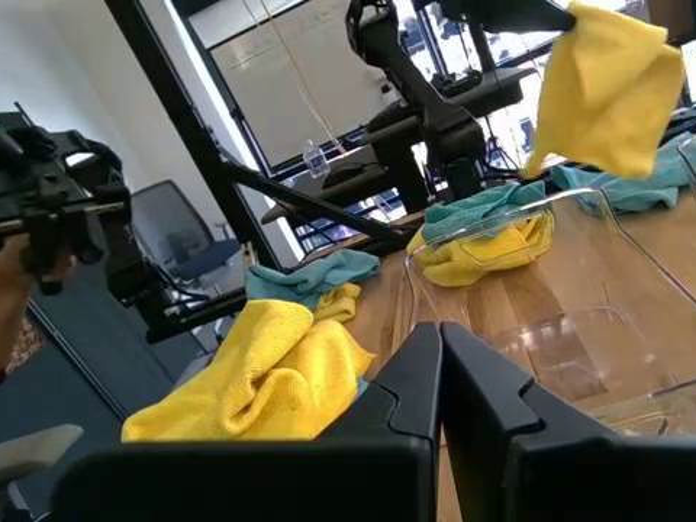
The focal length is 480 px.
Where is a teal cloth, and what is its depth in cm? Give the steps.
Position in the image: (350, 266)
Edge pixels: (247, 293), (377, 271)
Size in the image = √((377 − 247)² + (293 − 271)²) = 132 px
Real size ≈ 19.0 cm
Distance from the camera = focal length × real size ÷ size in the image = 480 × 19.0 ÷ 132 = 69.1 cm
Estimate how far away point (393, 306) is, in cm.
60.5
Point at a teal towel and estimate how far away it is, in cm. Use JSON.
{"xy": [453, 216], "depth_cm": 58.4}
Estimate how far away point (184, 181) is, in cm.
297.0
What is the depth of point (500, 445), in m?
0.063
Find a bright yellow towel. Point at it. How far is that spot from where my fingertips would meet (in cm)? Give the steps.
Where the fingertips would meet: at (444, 345), depth ≈ 10.9 cm
Bright yellow towel: at (456, 263), depth ≈ 54.8 cm
Forward = object depth − fingertip depth = 54.8 − 10.9 = 43.9 cm
Right of the fingertips ≈ 5.6 cm
Down from the fingertips ≈ -2.0 cm
Distance = √(forward² + right² + down²) = √(43.9² + 5.6² + (-2.0)²) = 44.3 cm
